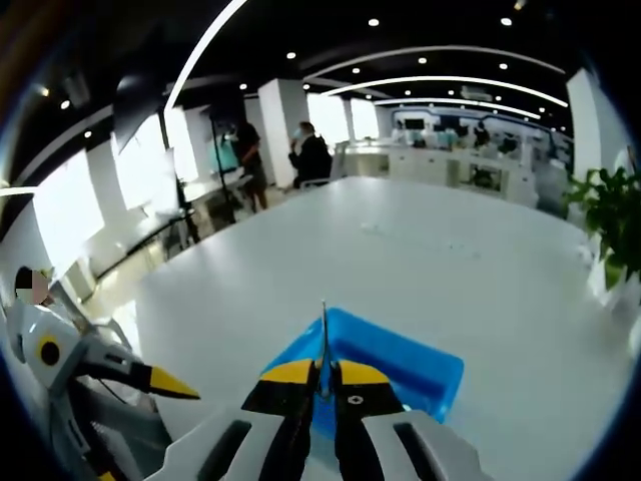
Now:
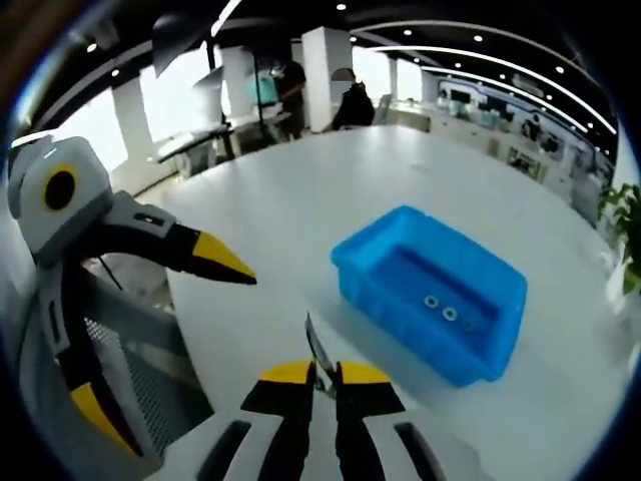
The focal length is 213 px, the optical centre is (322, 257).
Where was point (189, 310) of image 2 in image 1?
[171, 408]
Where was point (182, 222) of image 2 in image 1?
[154, 322]
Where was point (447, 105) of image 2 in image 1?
[403, 136]
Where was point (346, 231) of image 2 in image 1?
[289, 330]
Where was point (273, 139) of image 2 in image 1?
[239, 203]
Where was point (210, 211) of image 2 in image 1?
[176, 311]
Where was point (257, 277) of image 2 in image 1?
[218, 381]
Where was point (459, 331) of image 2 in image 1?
hidden
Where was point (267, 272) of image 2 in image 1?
[226, 376]
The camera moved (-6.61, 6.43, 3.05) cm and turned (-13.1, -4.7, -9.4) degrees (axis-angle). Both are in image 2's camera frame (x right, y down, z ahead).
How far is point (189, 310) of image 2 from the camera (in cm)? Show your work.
Match in image 1: (171, 408)
Lens distortion: too large to triangulate
Depth by eye ≈ 20.4 cm
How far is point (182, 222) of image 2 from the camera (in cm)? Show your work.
Match in image 1: (154, 322)
Lens distortion: too large to triangulate
Depth by eye ≈ 34.5 cm
